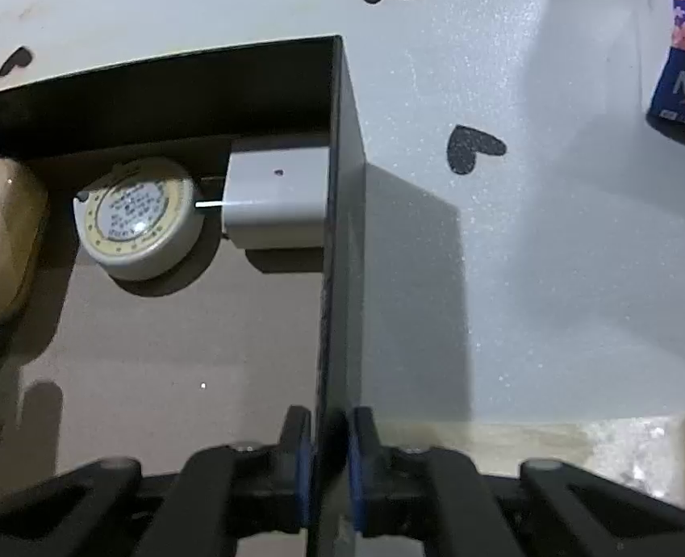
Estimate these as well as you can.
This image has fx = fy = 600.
closest between the spot at pixel (485, 554) and the spot at pixel (110, 316) = the spot at pixel (485, 554)
closest between the spot at pixel (486, 136) and the spot at pixel (484, 454) = the spot at pixel (484, 454)
depth to the spot at pixel (152, 400) = 21 centimeters
the spot at pixel (526, 379) camera range = 20 centimeters
